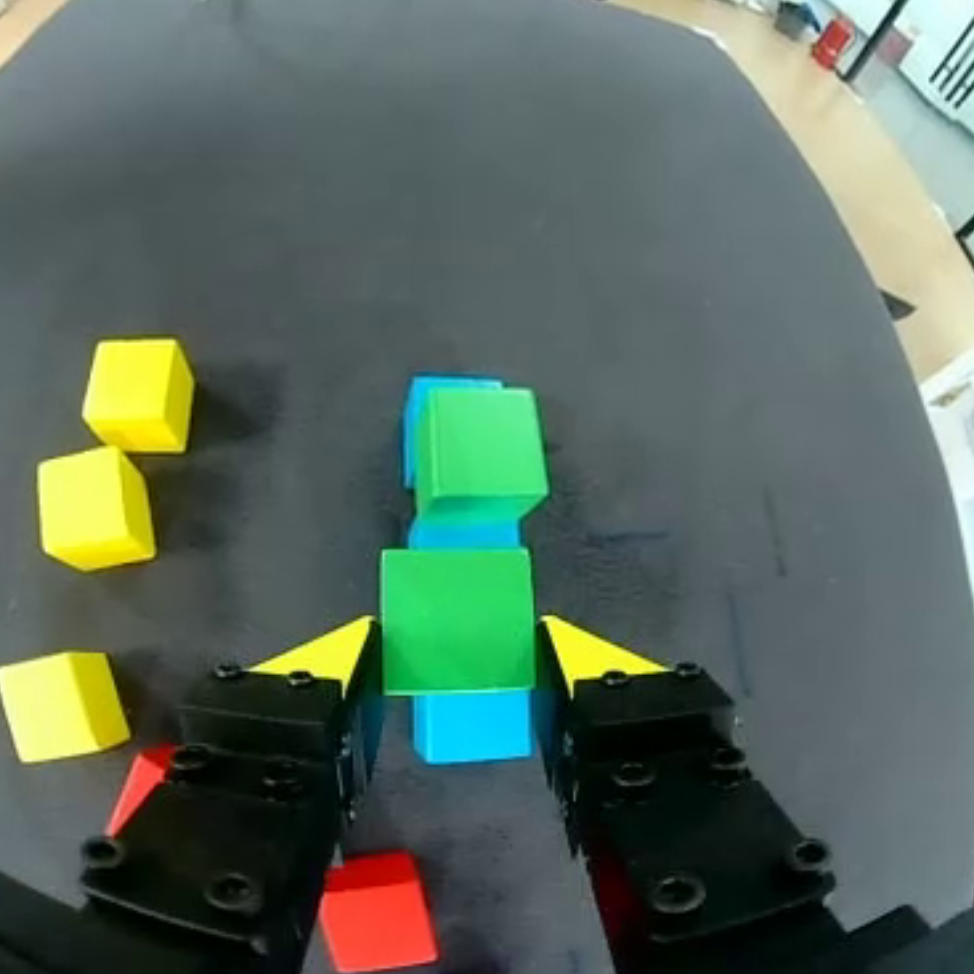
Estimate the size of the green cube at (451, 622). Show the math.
Physical size ≈ 3.0 cm
Edges: (380, 622), (534, 622)
Apparent size = 534 − 380 = 154 px
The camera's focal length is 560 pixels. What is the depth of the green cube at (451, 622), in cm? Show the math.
Depth = focal length × physical size ÷ apparent size = 560 × 3.0 ÷ 154 = 10.9 cm
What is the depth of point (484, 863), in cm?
14.2
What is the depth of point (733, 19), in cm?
281.3
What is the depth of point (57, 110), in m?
0.24
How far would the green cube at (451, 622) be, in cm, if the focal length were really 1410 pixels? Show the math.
Depth = focal length × physical size ÷ apparent size = 1410 × 3.0 ÷ 154 = 27.5 cm
